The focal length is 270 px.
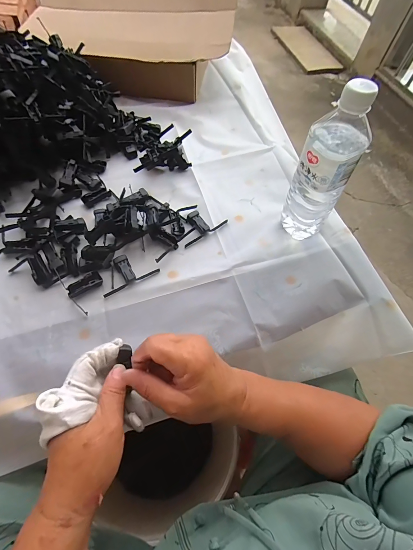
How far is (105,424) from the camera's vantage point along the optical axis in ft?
0.740

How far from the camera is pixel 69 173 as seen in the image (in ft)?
1.492

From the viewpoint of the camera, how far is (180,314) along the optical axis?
0.369m

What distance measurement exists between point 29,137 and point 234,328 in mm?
438

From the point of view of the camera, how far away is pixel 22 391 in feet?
1.030

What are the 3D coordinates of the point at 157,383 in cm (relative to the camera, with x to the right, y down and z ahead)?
(-4.4, 9.6, 24.2)

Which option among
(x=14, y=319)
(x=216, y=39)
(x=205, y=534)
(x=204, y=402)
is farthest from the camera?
(x=216, y=39)

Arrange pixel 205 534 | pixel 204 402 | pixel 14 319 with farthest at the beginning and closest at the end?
pixel 14 319 → pixel 205 534 → pixel 204 402

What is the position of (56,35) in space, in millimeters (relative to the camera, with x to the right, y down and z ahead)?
(-304, -488, 554)

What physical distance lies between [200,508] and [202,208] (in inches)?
16.15

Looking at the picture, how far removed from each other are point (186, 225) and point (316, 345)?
0.851ft

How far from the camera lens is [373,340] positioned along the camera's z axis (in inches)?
14.43

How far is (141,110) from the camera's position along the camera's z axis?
0.578 metres

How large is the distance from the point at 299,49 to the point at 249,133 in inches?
77.08

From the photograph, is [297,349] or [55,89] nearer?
[297,349]

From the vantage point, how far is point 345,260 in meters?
0.408

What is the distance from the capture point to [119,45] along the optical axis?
1.896 feet

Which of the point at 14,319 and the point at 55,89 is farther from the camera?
the point at 55,89

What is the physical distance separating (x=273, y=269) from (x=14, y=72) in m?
0.504

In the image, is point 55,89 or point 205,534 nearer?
point 205,534

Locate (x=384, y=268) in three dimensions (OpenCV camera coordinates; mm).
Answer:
(711, -27, 1093)

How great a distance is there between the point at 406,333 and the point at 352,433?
16.9 cm

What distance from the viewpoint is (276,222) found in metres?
0.452
